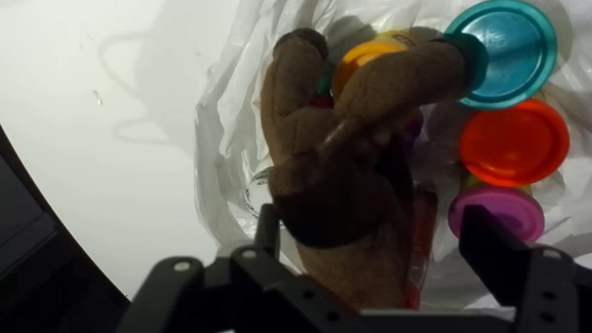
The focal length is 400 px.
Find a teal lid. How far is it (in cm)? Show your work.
Location: (505, 23)
Endpoints: (491, 0), (517, 103)
Size in pixels = √((517 − 491)² + (103 − 0)²) = 106 px
True size ≈ 4.8 cm
Depth = focal length × true size / size in pixels = 400 × 4.8 / 106 = 18.1 cm
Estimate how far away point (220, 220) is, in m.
0.286
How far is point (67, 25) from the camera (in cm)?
35.3
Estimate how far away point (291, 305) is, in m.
0.089
